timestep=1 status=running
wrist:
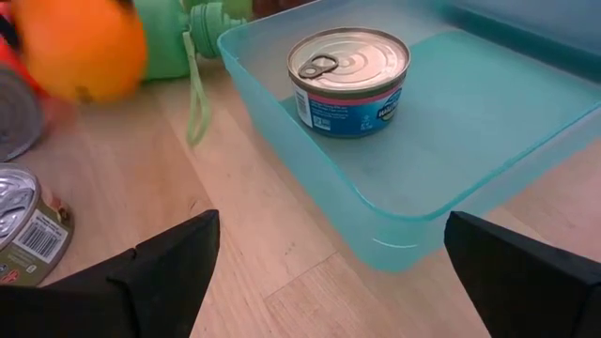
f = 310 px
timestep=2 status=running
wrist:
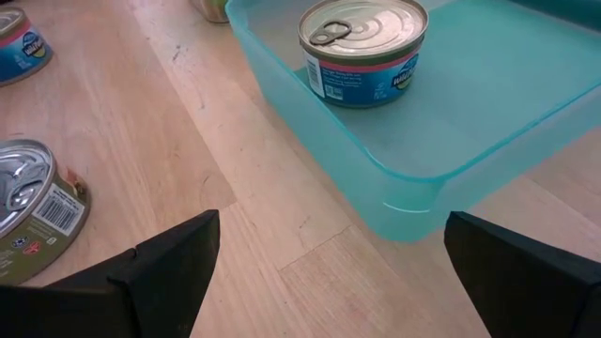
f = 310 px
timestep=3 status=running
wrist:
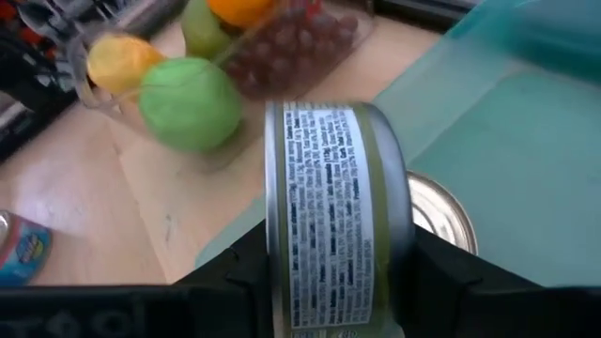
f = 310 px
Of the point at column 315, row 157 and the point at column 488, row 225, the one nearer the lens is the point at column 315, row 157.
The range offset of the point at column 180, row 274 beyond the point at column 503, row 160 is 2 inches.
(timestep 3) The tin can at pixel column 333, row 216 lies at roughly 3 inches from the camera.
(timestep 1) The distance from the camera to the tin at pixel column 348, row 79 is 8 inches.
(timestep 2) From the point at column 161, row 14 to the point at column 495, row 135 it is 15 inches.
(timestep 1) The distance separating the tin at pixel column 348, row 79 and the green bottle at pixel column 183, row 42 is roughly 6 inches.
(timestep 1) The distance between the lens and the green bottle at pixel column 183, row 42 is 10 inches.
